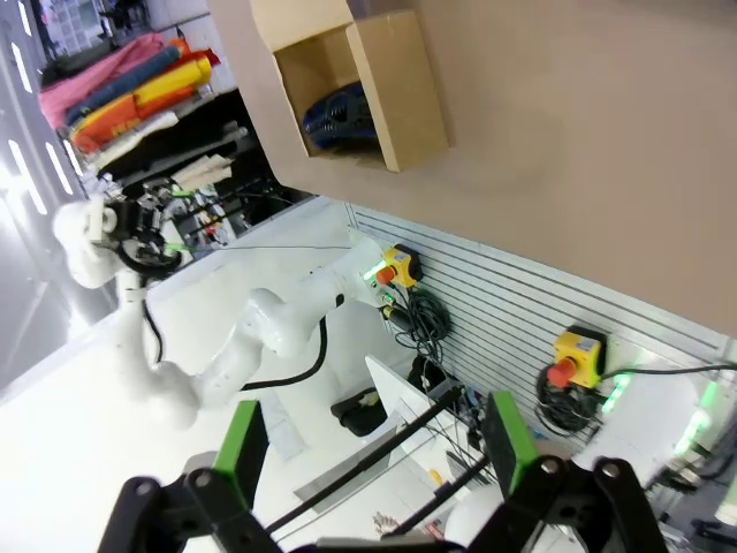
Relative to the camera, the box seen at 369,86 sits at a depth of 1.4 ft.
The actual distance between the box seen at 369,86 and pixel 424,442 is close to 4.1 ft.
For pixel 290,280 versus pixel 487,363, the deeper object is pixel 290,280.
Looking through the camera, pixel 154,152 is about 5.8 ft away.
When pixel 183,157 and pixel 424,442 are compared by camera distance, the farther is pixel 183,157.
From the look of it, pixel 139,110 is 5.2 ft from the camera.
